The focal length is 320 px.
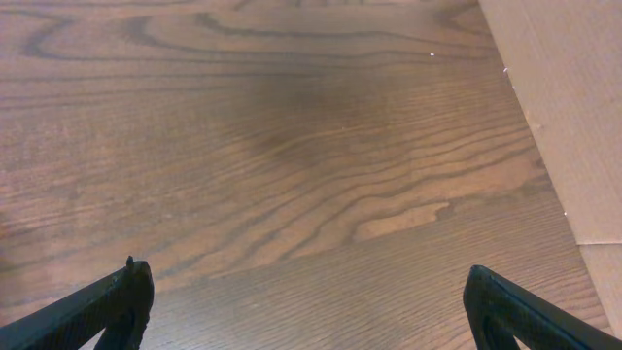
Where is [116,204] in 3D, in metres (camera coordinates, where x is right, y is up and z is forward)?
(-0.178, -0.029, 0.290)

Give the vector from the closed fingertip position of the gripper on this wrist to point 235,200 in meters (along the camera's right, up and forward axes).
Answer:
(-0.072, 0.008, 0.218)

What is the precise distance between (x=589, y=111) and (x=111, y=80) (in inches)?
20.27

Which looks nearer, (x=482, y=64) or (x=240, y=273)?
(x=240, y=273)

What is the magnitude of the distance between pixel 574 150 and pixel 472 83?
0.141 m

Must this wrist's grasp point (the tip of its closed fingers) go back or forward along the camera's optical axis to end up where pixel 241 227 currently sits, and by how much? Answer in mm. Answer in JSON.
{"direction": "forward", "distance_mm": 212}

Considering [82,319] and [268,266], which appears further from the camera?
[268,266]

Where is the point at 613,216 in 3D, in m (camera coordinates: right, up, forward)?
(0.338, -0.047, 0.346)

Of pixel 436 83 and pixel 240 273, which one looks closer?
pixel 240 273

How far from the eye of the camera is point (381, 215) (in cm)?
34.0

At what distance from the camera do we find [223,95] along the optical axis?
336mm

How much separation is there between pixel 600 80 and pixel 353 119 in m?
0.265

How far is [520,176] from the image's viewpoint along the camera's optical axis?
39.0cm

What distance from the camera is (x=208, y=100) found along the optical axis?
1.088 feet

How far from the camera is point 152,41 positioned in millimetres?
335

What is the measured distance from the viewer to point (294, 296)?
0.302 m

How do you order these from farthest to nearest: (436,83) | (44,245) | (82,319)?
(436,83)
(44,245)
(82,319)

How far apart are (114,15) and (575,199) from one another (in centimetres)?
57.0

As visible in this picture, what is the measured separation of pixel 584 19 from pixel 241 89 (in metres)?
0.379

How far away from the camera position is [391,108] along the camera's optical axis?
1.230 feet

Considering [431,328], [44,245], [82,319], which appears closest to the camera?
[82,319]

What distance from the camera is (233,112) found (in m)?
0.334

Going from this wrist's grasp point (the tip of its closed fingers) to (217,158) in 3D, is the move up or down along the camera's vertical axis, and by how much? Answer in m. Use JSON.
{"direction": "up", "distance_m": 0.050}

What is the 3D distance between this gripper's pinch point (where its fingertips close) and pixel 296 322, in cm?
22.7

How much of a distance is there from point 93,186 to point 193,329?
0.160 metres

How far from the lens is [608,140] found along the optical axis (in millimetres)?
336

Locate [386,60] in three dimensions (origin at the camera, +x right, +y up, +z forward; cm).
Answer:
(9.7, 14.0, 39.1)
